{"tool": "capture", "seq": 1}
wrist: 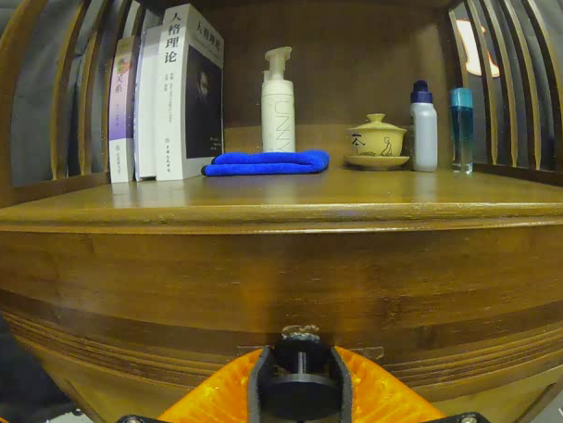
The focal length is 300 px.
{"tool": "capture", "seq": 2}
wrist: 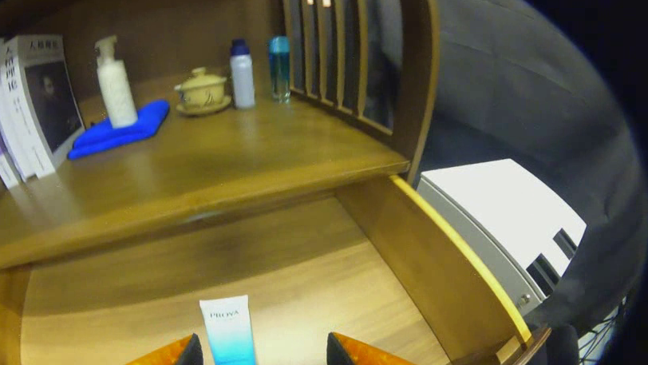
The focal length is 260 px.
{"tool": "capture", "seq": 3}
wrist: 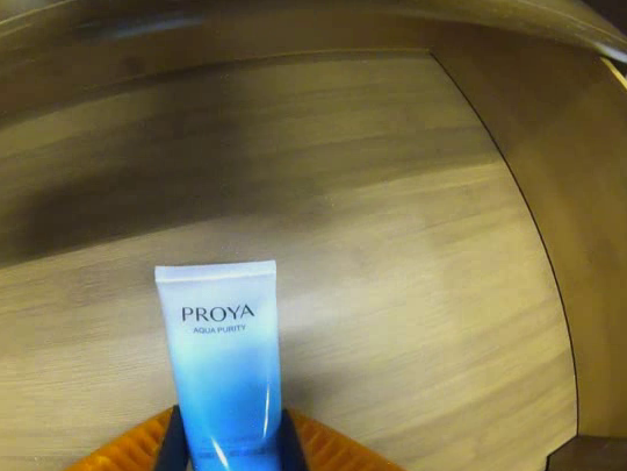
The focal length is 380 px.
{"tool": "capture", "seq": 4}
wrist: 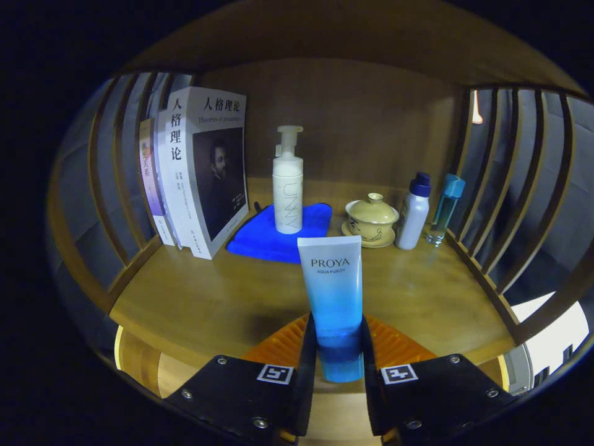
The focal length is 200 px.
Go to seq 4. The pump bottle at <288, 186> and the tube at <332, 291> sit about 19 cm from each other.
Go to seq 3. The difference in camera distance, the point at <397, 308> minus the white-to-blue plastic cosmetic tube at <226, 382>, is 6 cm.
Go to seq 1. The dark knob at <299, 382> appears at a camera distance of 11 cm.
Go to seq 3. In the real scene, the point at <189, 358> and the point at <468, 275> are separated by 14 cm, point to point.
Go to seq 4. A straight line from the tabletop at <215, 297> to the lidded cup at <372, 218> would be 23 cm long.
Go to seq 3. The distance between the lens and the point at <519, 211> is 21 cm.
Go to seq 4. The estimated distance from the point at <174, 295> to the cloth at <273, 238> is 17 cm.
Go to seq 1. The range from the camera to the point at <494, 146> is 34 cm.
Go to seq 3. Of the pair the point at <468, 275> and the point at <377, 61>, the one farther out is the point at <377, 61>.
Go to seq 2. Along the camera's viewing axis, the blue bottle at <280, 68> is 39 cm out.
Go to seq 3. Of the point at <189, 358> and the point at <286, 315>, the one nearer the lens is the point at <189, 358>.
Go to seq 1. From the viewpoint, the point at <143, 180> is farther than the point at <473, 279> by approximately 23 cm.
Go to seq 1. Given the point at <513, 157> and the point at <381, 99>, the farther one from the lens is the point at <381, 99>.
